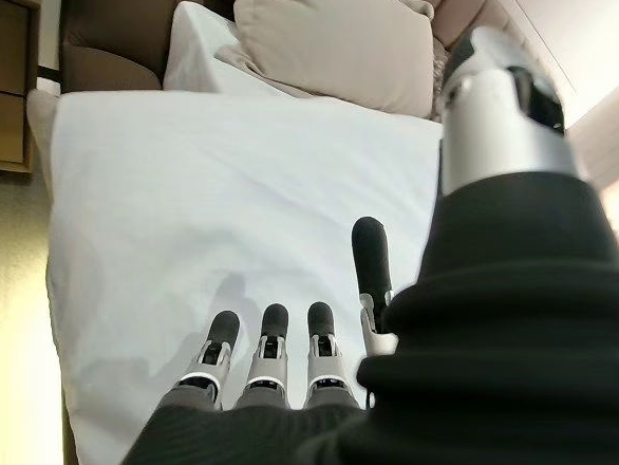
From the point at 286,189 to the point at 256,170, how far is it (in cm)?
3.4

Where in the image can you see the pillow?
(332, 41)

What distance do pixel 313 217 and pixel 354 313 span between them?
3.74 inches

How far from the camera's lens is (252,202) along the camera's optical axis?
0.958 feet

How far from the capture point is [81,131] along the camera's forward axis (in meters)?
0.271

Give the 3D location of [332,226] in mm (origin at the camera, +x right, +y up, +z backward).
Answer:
(22, 5, -311)

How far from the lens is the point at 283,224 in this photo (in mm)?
293

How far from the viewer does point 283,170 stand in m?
0.317

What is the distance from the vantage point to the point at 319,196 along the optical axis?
32.0cm

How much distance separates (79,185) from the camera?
0.835 ft

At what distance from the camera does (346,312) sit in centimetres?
27.4

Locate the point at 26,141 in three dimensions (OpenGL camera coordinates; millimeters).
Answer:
(-535, 173, -606)

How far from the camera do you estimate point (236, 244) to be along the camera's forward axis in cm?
26.9

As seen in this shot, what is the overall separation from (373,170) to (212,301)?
0.225 metres
